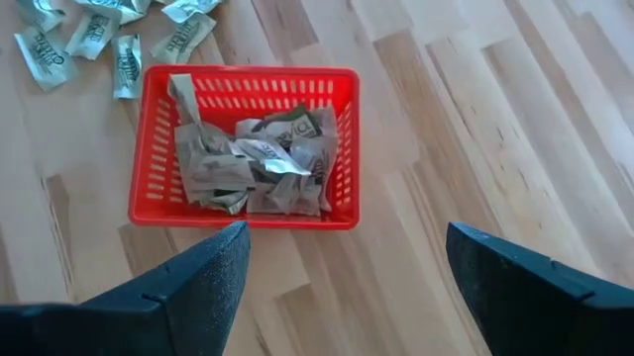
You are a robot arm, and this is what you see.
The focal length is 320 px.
Compute the distance from the fingertips to the red perforated plastic basket seen at (243, 93). Use a full sentence. The red perforated plastic basket seen at (243, 93) lies roughly 184 mm from the fingertips.
To get the tool pointing straight at the packet seen at (50, 60), which way do I go and by how much? Use a full sentence. Before approaching the packet seen at (50, 60), the arm must first move 257 mm to the left and 55 mm up.
Distance from the jaw tips to the packet seen at (50, 60) along the approach axis? Use a full sentence. Only counting the approach direction, the packet seen at (50, 60) is forward of the fingertip plane by 210 mm.
